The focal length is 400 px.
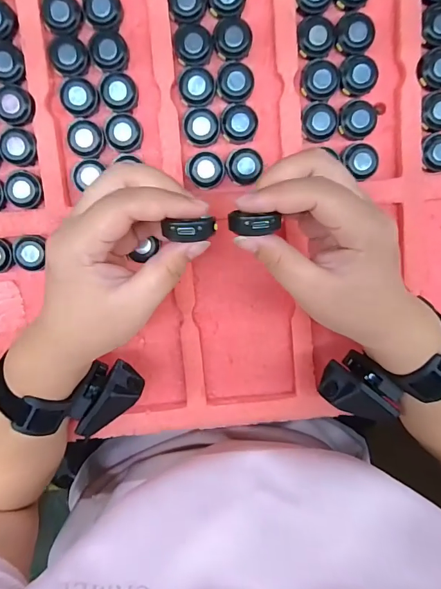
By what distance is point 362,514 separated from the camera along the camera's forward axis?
27.4 centimetres

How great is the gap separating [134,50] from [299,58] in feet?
0.431

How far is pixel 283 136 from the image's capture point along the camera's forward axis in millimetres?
317

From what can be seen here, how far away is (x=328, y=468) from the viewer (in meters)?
0.303

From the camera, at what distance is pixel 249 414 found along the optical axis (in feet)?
1.173

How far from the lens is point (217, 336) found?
35.5 centimetres

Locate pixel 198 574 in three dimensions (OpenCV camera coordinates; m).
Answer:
(-0.014, 0.165, 0.242)

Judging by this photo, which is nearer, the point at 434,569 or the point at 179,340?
the point at 434,569

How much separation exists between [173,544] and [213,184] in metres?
0.255

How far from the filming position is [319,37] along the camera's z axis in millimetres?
300

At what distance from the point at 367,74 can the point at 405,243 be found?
139 millimetres

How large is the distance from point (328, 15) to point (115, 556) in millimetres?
410

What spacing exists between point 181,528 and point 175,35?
351 millimetres

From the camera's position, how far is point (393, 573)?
0.800 ft

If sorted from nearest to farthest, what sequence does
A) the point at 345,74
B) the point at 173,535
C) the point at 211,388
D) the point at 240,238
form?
the point at 240,238, the point at 173,535, the point at 345,74, the point at 211,388

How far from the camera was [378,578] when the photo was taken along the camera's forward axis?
0.244 metres

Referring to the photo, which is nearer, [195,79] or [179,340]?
[195,79]

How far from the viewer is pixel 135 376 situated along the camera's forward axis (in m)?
0.302

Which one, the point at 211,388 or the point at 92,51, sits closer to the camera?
the point at 92,51

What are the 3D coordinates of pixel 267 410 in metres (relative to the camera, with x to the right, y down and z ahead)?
(0.040, 0.102, 0.358)

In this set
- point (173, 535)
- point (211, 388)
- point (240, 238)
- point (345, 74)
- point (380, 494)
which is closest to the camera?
point (240, 238)

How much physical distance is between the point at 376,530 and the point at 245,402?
0.434 ft

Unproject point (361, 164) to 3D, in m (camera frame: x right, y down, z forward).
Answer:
(0.113, -0.106, 0.323)
